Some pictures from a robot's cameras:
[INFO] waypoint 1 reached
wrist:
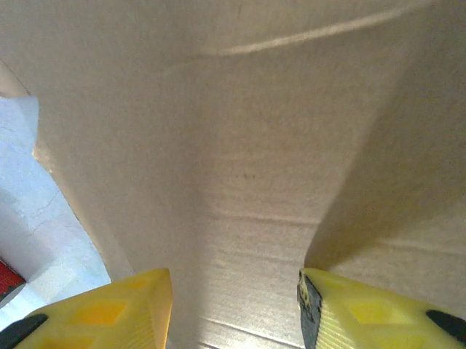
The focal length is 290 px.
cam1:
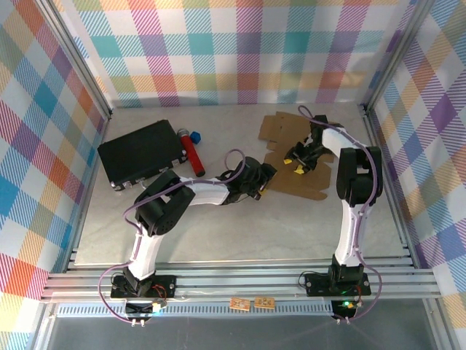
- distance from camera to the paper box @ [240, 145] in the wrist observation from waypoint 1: 75 millimetres
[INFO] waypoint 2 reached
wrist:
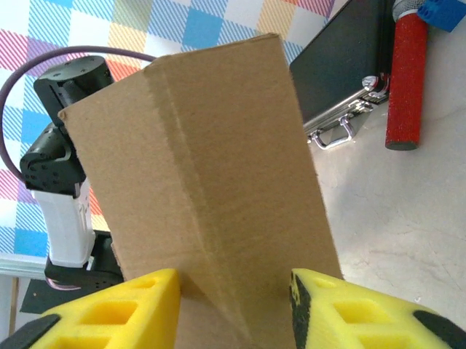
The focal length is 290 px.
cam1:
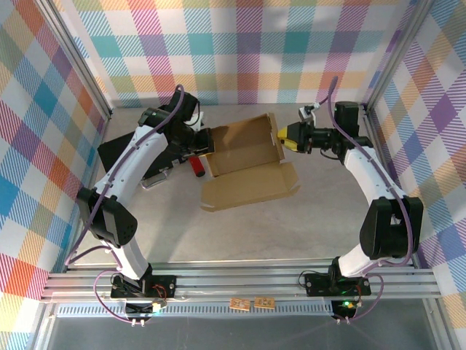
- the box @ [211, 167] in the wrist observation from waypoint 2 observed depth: 85 millimetres
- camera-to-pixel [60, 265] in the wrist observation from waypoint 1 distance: 222 millimetres
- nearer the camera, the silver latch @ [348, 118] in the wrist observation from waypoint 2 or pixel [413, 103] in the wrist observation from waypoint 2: pixel [413, 103] in the wrist observation from waypoint 2
